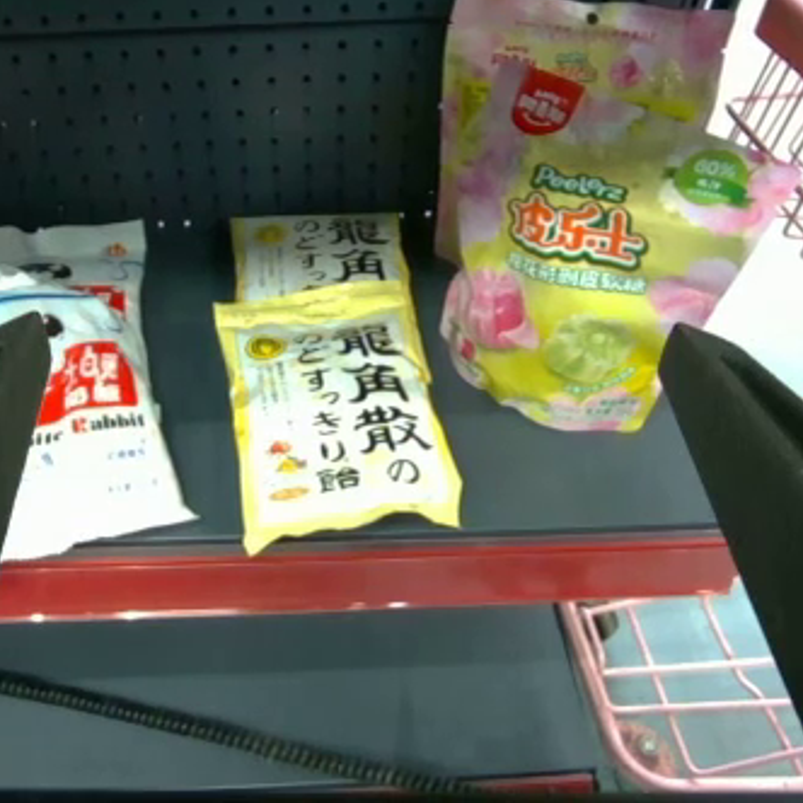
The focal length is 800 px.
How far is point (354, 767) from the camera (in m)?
0.672
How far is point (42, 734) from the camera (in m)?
0.694
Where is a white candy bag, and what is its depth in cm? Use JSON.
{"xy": [73, 405], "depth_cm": 43.2}
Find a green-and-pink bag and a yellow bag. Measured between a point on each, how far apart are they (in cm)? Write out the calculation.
Green-and-pink bag: pixel (591, 199), depth ≈ 40.5 cm
Yellow bag: pixel (339, 405), depth ≈ 46.7 cm
Offset across the image ≈ 16.5 cm
Depth offset = 46.7 - 40.5 = 6.2 cm
Straight-line distance = √(offset across the image² + depth offset²) = √(16.5² + 6.2²) = 17.6 cm
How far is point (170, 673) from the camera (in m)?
0.723
